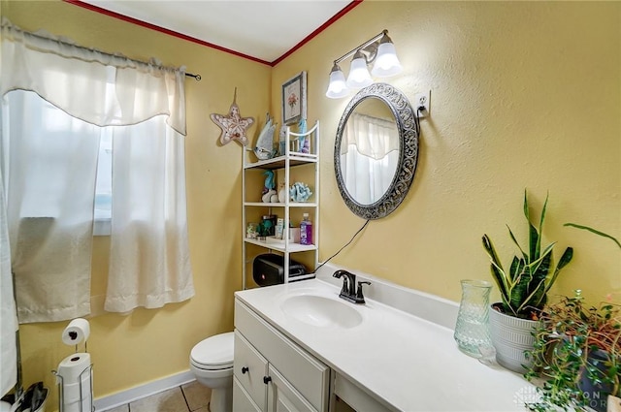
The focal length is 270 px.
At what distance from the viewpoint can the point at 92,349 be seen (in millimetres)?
1606

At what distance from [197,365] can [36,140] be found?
58.1 inches

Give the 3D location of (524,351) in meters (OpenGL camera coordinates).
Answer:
(0.61, -0.41, -0.76)

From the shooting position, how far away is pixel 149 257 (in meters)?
1.69

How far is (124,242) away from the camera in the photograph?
5.28ft

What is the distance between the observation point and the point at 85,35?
60.9 inches

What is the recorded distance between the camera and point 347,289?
4.44 ft

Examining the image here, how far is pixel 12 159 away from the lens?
4.47ft

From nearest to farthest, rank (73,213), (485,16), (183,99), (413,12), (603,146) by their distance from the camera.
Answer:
(603,146) → (485,16) → (413,12) → (73,213) → (183,99)

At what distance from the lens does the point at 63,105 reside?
1464 mm

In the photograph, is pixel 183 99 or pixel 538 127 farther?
pixel 183 99

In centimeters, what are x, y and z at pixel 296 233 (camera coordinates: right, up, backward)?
(-10, -18, -182)

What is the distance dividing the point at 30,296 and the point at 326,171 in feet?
5.74

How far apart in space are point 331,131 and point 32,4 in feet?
5.66

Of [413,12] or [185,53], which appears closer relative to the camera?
[413,12]

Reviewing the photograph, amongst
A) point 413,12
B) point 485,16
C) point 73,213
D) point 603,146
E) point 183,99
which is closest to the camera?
point 603,146

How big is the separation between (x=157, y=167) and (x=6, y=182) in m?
0.67

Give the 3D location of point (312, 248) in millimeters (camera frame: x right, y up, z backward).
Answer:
(16, -273, -1721)

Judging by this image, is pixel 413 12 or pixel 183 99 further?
pixel 183 99

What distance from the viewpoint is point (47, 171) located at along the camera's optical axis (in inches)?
56.7

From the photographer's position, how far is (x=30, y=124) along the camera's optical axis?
140 cm

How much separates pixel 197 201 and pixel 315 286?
3.40ft

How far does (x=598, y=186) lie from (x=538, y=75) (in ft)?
1.26
